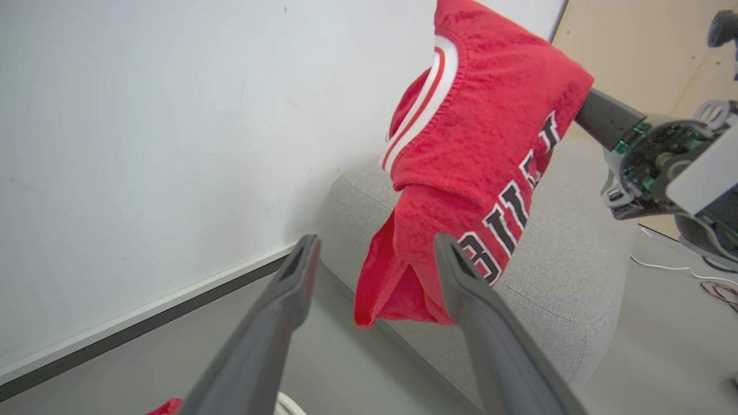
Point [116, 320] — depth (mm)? Maybe 523 mm.
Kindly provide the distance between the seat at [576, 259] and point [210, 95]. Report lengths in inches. It's about 25.6 in.
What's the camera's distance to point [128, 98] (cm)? Looks like 38.8 cm.
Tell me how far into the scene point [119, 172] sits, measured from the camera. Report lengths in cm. 42.2 cm.
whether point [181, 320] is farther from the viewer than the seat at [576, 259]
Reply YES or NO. YES.
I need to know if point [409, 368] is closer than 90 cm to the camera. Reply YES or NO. YES.
